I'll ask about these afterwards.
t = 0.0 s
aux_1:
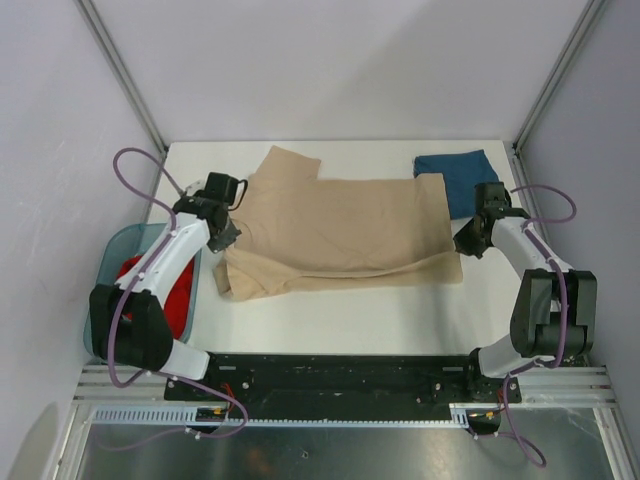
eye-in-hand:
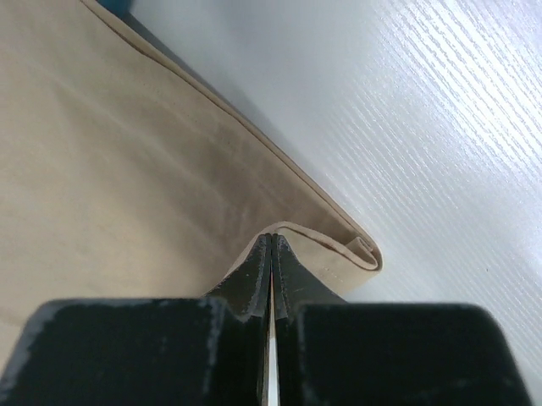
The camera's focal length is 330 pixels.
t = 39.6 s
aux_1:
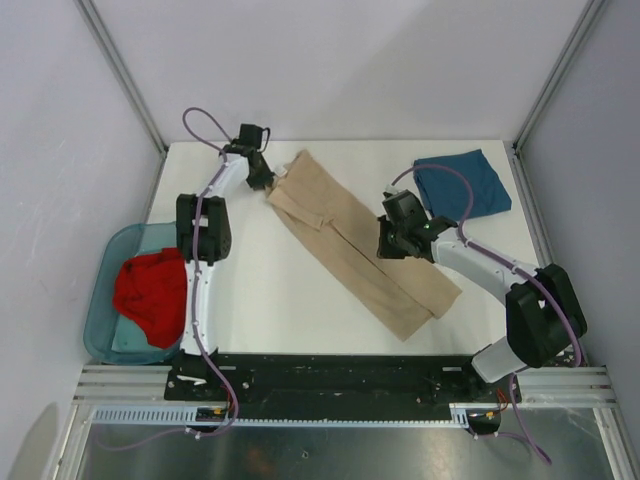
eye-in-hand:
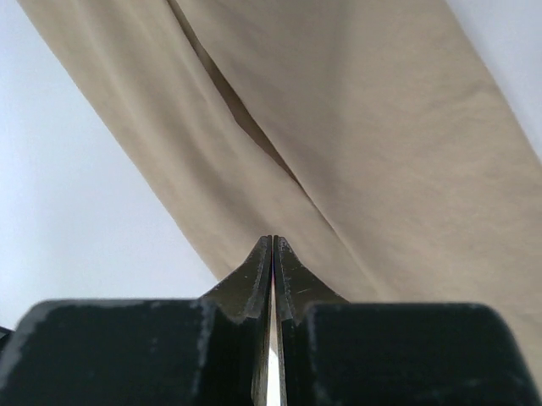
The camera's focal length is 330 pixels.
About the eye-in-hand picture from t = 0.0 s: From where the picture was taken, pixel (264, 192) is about 203 mm away.
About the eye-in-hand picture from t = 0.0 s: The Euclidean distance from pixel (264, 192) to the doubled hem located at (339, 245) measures 55 mm.
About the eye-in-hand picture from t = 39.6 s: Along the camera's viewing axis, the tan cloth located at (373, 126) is 203 mm out.
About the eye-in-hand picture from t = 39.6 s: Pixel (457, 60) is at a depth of 181 mm.
